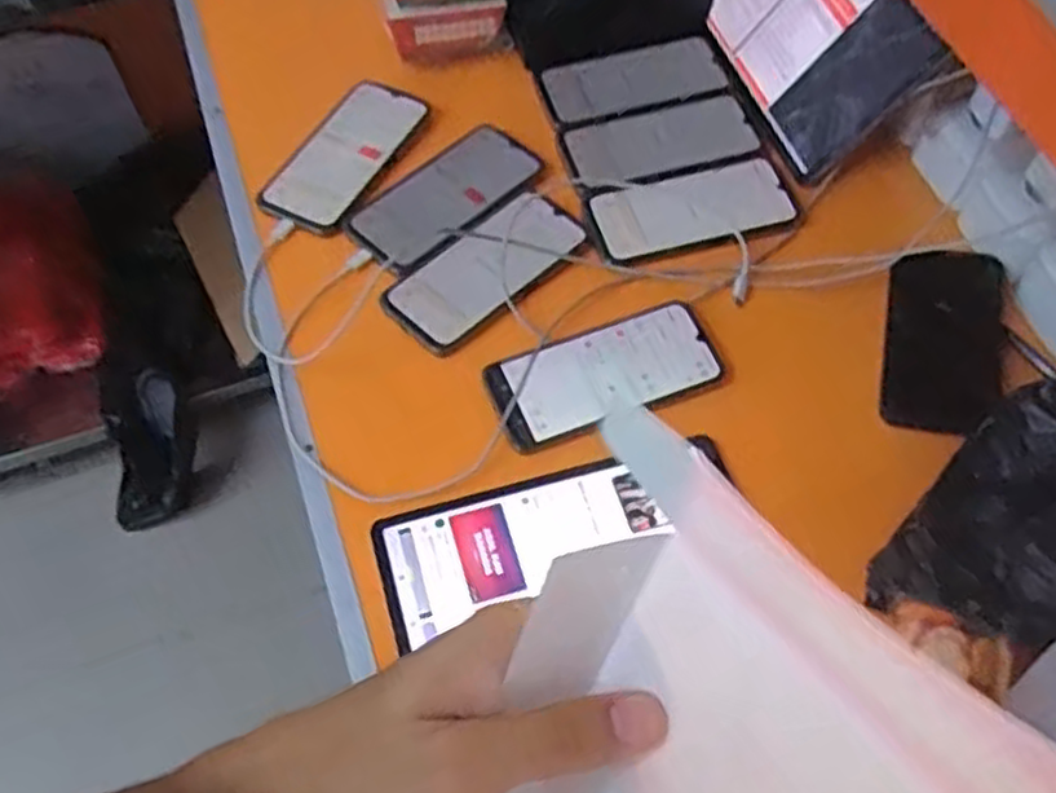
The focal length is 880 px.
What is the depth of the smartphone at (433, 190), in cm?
73.9
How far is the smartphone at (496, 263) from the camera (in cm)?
70.6
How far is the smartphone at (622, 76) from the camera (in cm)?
80.3
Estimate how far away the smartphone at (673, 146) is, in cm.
76.8
